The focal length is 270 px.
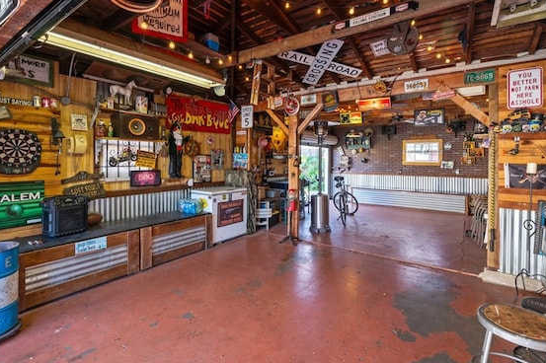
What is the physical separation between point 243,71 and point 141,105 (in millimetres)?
2551

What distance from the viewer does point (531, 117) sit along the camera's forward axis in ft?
11.2

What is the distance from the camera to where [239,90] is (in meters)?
6.83

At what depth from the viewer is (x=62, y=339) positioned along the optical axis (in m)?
2.65

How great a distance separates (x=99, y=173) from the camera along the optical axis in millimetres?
4351

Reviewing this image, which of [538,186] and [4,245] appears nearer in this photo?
[4,245]

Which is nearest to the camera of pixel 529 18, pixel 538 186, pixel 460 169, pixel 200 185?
pixel 529 18

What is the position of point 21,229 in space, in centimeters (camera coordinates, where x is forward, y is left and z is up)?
(364, 323, -61)

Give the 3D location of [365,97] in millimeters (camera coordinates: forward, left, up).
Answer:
(5206, -1826, 1662)

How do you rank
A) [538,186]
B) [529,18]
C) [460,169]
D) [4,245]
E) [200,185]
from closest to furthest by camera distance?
[529,18], [4,245], [538,186], [200,185], [460,169]

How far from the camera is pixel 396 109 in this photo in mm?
6850

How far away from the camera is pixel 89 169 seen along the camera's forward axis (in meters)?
4.25

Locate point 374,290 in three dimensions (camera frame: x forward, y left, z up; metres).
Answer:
(3.57, -1.34, -1.42)

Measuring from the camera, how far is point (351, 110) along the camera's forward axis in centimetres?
590

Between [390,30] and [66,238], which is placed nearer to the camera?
[66,238]

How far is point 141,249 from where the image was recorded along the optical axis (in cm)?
416

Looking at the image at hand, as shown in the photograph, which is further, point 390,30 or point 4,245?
point 390,30

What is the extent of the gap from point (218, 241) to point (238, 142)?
2.51 m

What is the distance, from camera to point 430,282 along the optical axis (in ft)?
12.4

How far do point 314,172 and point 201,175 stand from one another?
6.55 meters

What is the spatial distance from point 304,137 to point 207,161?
4606 millimetres

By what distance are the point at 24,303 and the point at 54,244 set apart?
0.64 m

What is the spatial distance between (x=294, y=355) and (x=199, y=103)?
5023mm
